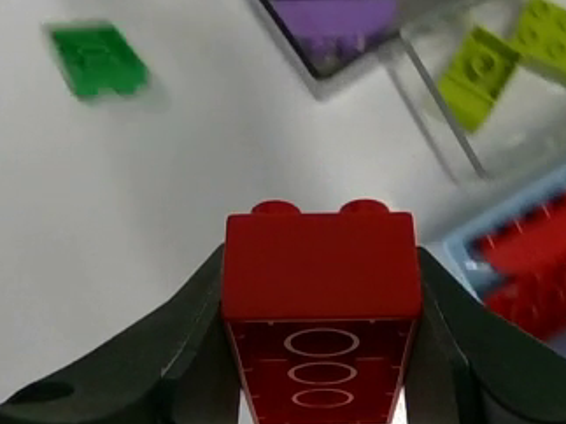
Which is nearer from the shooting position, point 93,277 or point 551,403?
point 551,403

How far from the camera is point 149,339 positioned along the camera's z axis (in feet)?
0.312

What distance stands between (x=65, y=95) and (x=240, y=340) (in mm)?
291

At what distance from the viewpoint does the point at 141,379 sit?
81mm

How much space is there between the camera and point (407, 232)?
11.5 cm

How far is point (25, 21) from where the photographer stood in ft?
1.238

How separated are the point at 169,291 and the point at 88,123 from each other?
9.9 cm

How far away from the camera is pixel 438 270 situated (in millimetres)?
123

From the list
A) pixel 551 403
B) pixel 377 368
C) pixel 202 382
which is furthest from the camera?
pixel 377 368

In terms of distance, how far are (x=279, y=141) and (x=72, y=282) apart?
0.130 meters

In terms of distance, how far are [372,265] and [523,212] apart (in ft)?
0.778

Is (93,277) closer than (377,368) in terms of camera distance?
No

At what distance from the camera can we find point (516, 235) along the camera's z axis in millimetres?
322

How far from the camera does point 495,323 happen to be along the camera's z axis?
9.7cm

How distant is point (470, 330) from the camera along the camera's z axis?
9.4 cm

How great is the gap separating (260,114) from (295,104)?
20 millimetres

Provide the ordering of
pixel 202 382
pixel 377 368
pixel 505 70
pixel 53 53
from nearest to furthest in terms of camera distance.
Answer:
pixel 202 382 → pixel 377 368 → pixel 505 70 → pixel 53 53

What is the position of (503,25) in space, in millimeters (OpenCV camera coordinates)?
(121, -102, 365)

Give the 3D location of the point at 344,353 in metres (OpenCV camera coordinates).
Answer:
(0.011, 0.025, 0.122)

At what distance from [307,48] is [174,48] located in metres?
0.078

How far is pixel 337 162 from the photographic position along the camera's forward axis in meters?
0.367

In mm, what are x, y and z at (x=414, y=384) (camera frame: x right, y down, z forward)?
(22, 29, 118)
